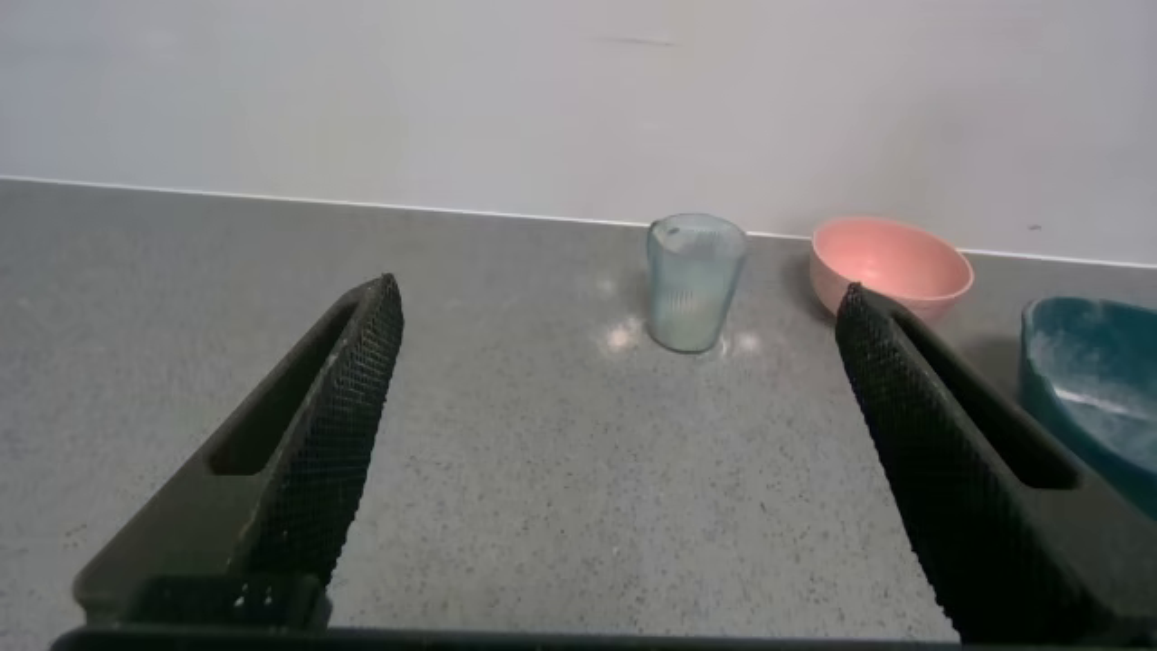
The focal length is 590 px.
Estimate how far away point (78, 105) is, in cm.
74.3
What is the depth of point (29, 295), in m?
0.60
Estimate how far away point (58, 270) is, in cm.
63.8
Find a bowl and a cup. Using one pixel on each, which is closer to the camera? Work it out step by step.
Bowl: pixel (890, 268), depth ≈ 60.9 cm
Cup: pixel (693, 283), depth ≈ 51.3 cm
Compare the depths: 51.3 < 60.9
Closer: cup
